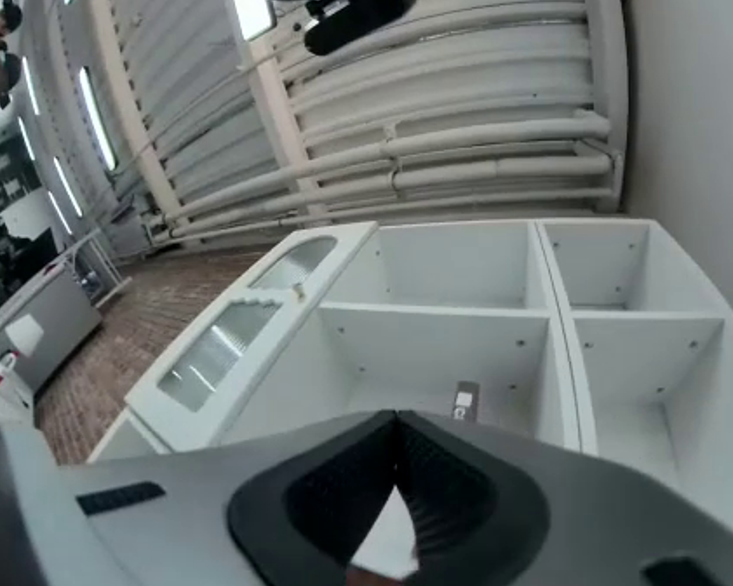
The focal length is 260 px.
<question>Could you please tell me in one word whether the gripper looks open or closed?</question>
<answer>Closed</answer>
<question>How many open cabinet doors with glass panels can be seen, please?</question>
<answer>One door</answer>
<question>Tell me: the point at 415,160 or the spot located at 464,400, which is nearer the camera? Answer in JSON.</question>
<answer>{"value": "spot located at 464,400"}</answer>
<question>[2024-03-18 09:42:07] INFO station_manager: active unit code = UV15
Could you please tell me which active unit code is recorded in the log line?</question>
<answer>The active unit code is UV15.</answer>
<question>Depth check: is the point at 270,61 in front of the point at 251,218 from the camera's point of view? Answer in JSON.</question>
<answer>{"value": true}</answer>
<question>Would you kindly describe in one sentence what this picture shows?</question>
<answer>A wide-angle view past a gripper shows a white cabinet with its glass-paneled door open and a small grey item inside, in a large room with pale pipes along a ribbed white surface and a brown floor.</answer>
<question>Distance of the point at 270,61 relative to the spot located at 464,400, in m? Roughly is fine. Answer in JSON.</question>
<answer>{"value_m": 2.0}</answer>
